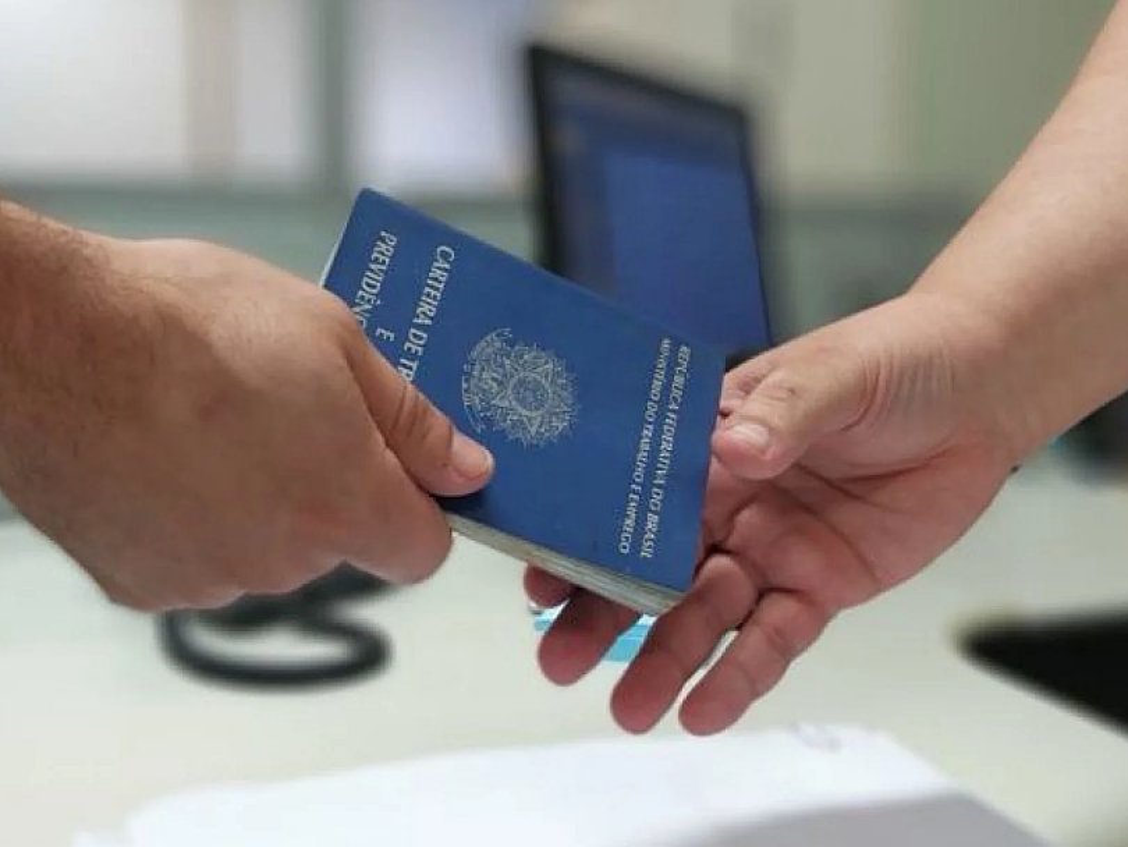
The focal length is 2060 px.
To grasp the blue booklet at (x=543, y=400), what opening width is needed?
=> 88 mm
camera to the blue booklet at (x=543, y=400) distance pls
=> 682 mm
